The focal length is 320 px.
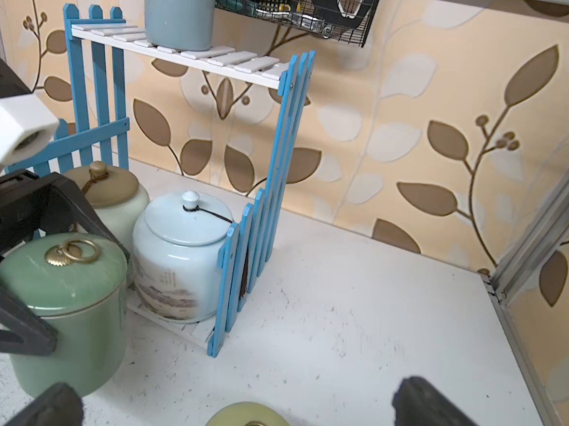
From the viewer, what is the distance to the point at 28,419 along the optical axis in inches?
2.73

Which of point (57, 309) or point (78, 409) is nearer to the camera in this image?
point (78, 409)

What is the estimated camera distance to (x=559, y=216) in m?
0.586

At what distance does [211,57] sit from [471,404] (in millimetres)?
486

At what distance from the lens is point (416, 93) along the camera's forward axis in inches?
22.84

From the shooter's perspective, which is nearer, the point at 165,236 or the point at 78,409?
the point at 78,409

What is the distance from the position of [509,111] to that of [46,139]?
0.631 meters

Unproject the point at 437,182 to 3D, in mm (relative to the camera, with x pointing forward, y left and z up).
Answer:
(634, -266, 49)

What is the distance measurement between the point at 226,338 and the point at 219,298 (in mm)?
96

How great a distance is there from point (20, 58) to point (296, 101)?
2.493ft

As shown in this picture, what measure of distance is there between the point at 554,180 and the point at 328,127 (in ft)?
1.185

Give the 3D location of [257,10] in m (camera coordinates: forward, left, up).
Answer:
(0.421, 0.038, 0.243)

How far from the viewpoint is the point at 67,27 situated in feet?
1.178

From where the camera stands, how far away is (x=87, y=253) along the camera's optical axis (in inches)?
7.78

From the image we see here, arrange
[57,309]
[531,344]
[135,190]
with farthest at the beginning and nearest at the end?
[531,344], [135,190], [57,309]

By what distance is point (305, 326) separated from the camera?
1.459 feet

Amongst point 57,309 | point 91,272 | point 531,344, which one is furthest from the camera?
point 531,344

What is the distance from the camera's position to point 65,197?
0.229m

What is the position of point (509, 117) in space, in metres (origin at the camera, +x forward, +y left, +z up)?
(0.571, -0.341, 0.137)

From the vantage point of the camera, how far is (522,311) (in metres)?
0.629

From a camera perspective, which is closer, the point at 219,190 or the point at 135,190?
the point at 135,190

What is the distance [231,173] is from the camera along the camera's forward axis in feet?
2.293

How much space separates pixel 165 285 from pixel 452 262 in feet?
1.901
